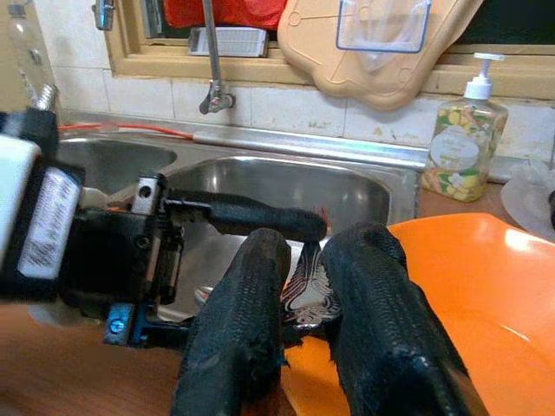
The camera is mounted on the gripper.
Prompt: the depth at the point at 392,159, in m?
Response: around 0.582 m

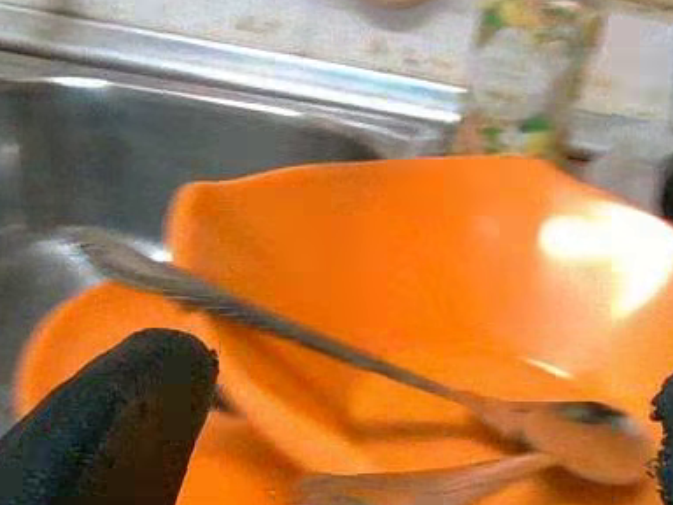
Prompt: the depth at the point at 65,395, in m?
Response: around 0.078 m

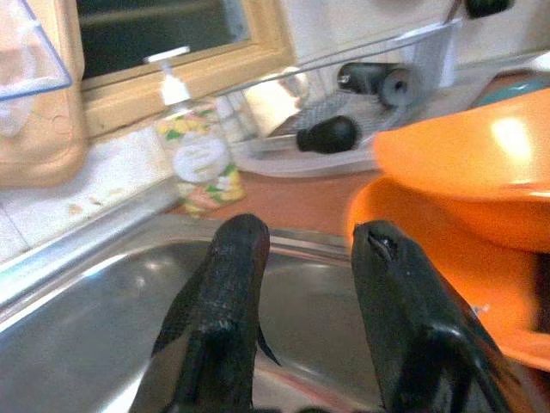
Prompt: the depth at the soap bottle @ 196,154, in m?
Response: around 0.394 m

